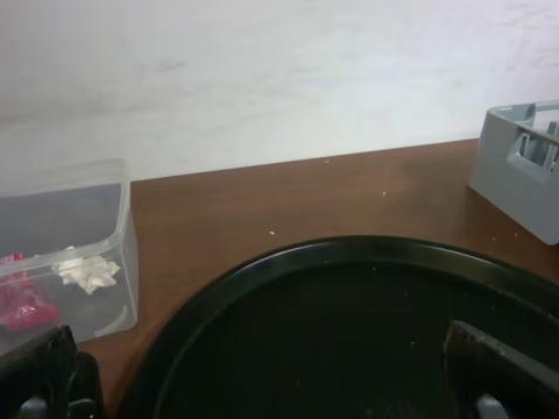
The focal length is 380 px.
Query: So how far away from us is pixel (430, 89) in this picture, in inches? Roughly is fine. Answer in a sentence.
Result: From where the picture was taken, pixel (430, 89) is about 24 in away.
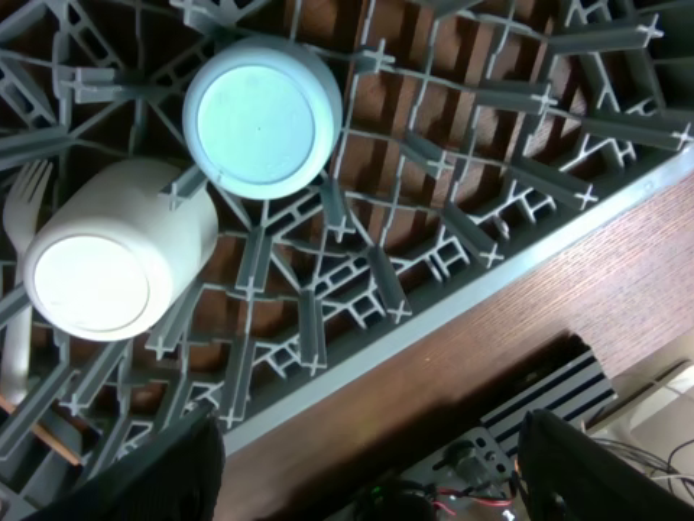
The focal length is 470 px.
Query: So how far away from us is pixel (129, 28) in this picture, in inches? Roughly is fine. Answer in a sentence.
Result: From where the picture was taken, pixel (129, 28) is about 10 in away.
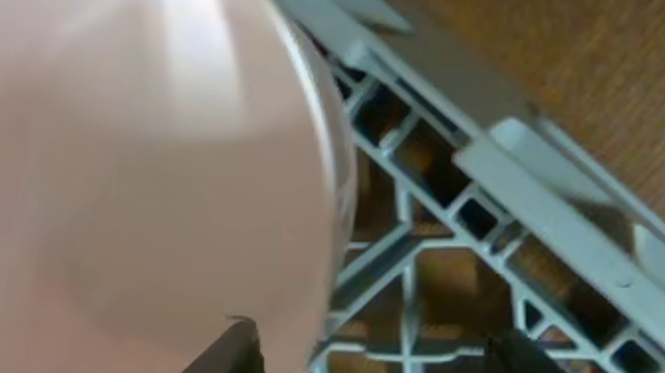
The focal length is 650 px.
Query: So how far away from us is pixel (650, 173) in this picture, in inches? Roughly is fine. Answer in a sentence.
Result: From where the picture was taken, pixel (650, 173) is about 8 in away.
